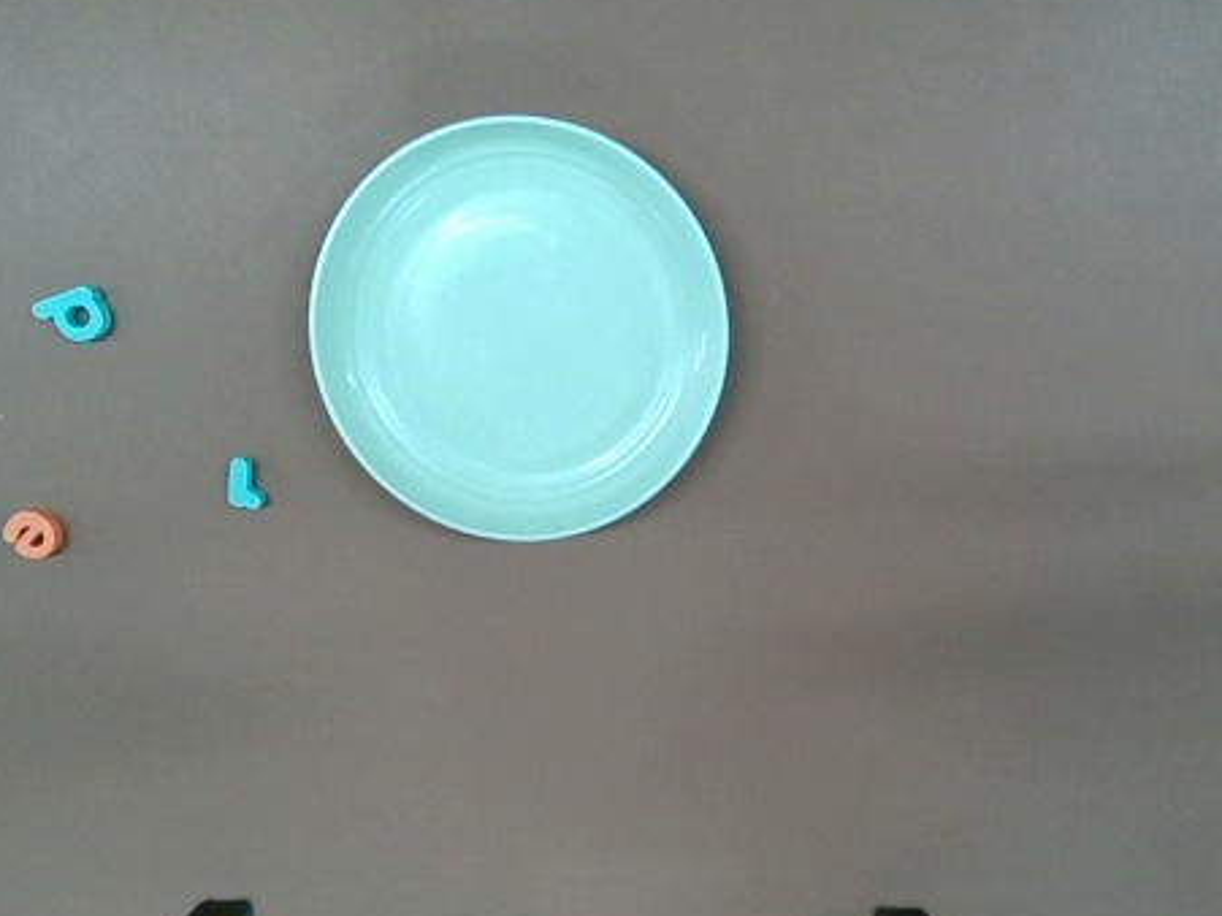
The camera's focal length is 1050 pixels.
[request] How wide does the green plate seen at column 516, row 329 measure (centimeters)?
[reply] 19.9 cm
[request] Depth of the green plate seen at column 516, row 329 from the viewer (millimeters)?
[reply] 518 mm
